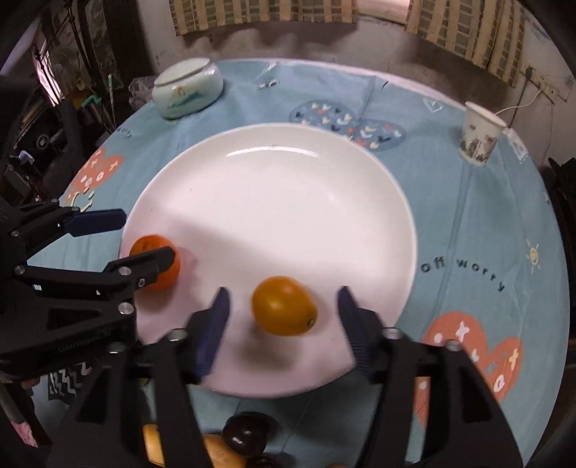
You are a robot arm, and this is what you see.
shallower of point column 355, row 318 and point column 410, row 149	Point column 355, row 318
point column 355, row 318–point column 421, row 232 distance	148mm
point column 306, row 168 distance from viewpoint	219mm
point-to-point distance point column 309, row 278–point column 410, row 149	218mm
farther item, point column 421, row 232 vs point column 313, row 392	Point column 421, row 232
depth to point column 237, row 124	283mm
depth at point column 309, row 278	167mm
